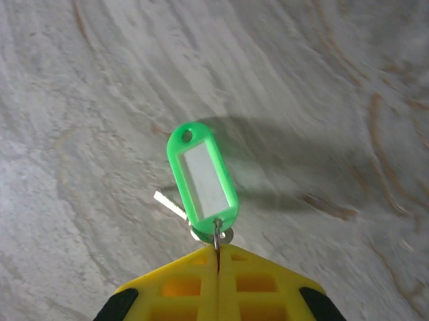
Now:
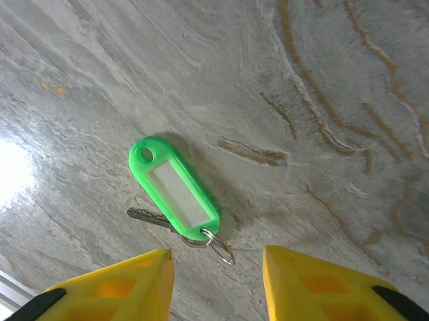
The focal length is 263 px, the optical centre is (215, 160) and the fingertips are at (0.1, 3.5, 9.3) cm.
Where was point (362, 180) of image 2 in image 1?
[412, 238]
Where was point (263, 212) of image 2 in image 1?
[328, 262]
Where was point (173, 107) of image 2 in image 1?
[272, 164]
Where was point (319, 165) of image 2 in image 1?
[381, 223]
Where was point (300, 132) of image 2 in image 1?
[371, 196]
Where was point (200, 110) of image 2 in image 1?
[295, 170]
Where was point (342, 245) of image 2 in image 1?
[391, 296]
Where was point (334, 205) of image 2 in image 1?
[389, 258]
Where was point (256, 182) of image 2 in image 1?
[327, 234]
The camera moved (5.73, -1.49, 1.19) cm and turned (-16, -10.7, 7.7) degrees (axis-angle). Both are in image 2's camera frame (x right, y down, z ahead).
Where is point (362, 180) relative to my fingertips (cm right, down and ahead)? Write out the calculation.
Match in image 1: (412, 238)
Lens distortion: small
With the camera's turn undone = (412, 238) rotated by (16, 10.7, -7.7) degrees = (499, 135)
Disparity in x = 499 - 362 = 137 px
Pixels from centre = 499 - 215 = 284 px
Depth = (focal length · move right - pixels from centre · move ahead) / disparity = (263 · 5.73 - 284 · 1.19) / 137 = (1506.99 - 337.96) / 137 = 1169.03 / 137 = 8.5 cm
Right of the camera = (x - centre x) · depth / focal length = (362 - 215) · 8.5 / 263 = 4.8 cm
Down from the camera = (y - centre y) · depth / focal length = (180 - 160) · 8.5 / 263 = 0.6 cm
From the fingertips = (right, down, depth) - fingertips = (4.8, 0.6, 8.5) - (0.1, 3.5, 9.3) = (4.7, -2.9, -0.8) cm
Between the fingers? no
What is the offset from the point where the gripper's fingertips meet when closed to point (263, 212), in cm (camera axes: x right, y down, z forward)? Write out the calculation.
Match in image 1: (328, 262)
Lens distortion: small
With the camera's turn undone = (328, 262) rotated by (16, 10.7, -7.7) degrees = (392, 171)
Disparity in x = 392 - 263 = 129 px
Pixels from centre = 392 - 215 = 177 px
Depth = (focal length · move right - pixels from centre · move ahead) / disparity = (263 · 5.73 - 177 · 1.19) / 129 = (1506.99 - 210.63) / 129 = 1296.36 / 129 = 10.0 cm
Right of the camera = (x - centre x) · depth / focal length = (263 - 215) · 10.0 / 263 = 1.8 cm
Down from the camera = (y - centre y) · depth / focal length = (212 - 160) · 10.0 / 263 = 2.0 cm
From the fingertips = (right, down, depth) - fingertips = (1.8, 2.0, 10.0) - (0.1, 3.5, 9.3) = (1.7, -1.5, 0.7) cm
Between the fingers? maybe
